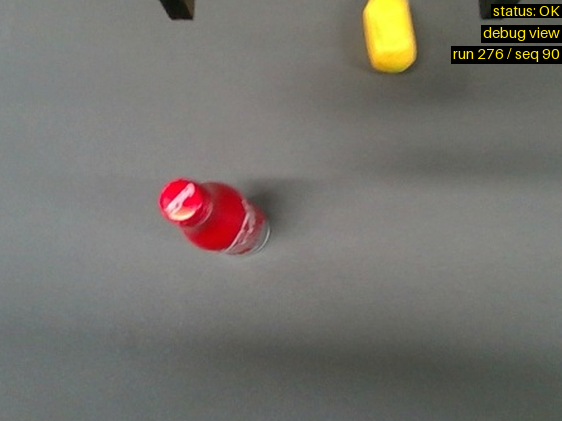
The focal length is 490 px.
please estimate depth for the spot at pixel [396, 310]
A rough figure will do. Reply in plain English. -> Approximately 436 mm.
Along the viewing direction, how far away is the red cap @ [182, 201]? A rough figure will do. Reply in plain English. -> Roughly 287 mm from the viewpoint.
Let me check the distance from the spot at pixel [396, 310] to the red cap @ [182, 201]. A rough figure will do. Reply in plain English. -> About 239 mm apart.
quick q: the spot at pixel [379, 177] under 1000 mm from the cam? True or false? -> true
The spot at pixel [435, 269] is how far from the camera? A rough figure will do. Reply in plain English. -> 435 mm.
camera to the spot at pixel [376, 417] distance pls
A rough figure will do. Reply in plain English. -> Around 428 mm.
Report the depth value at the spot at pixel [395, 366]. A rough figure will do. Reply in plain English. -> 431 mm.
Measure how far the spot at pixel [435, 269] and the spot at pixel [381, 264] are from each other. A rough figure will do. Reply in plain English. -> Looks like 49 mm.
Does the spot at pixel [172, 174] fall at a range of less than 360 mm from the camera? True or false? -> false
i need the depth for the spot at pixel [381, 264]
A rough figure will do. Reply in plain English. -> I'd say 443 mm.
